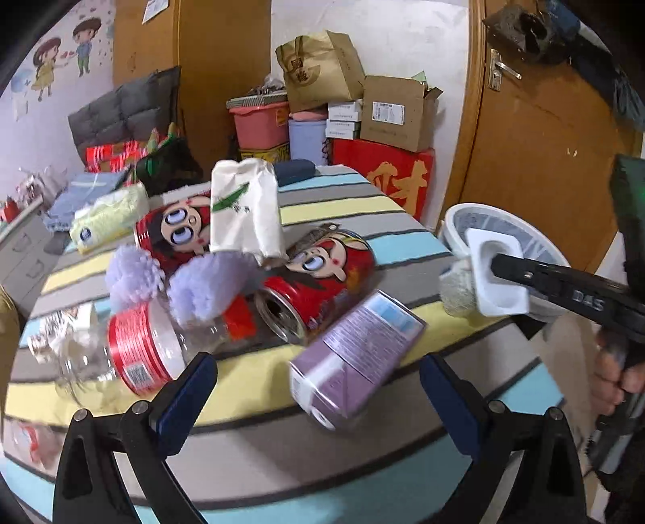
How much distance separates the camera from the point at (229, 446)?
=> Roughly 11.7 cm.
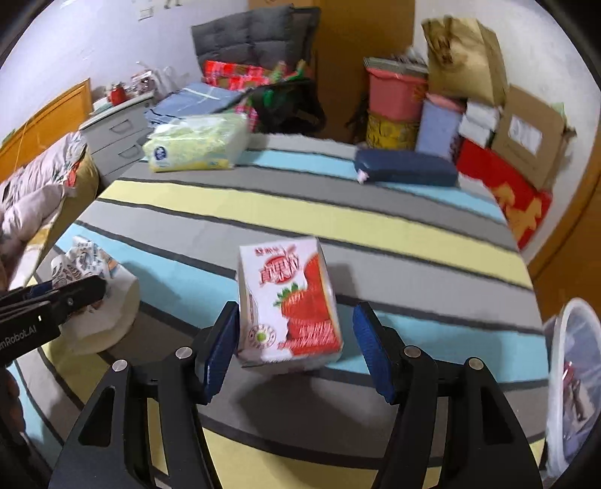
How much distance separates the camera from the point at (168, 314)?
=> Roughly 14.2 cm.
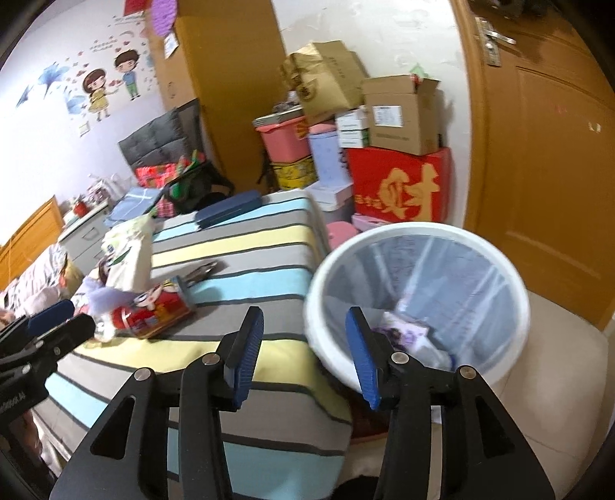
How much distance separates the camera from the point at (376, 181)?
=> Roughly 87.1 cm.
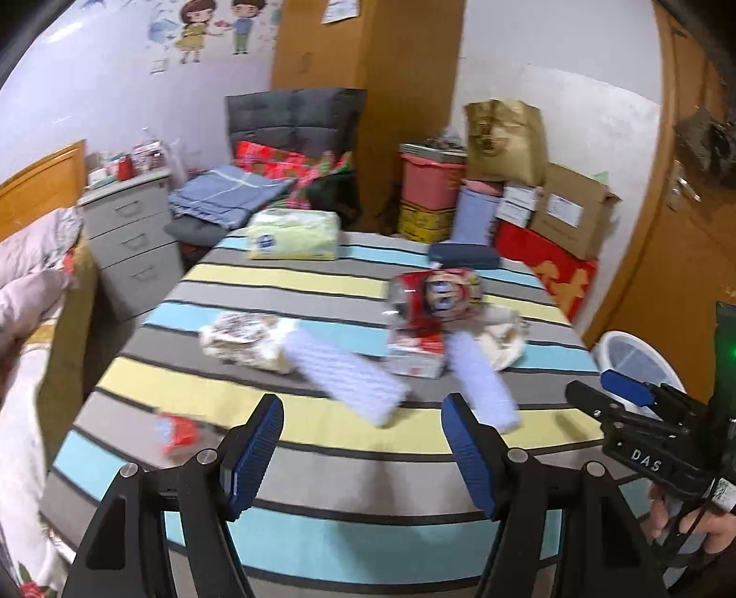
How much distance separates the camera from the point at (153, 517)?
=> Roughly 4.6 cm.
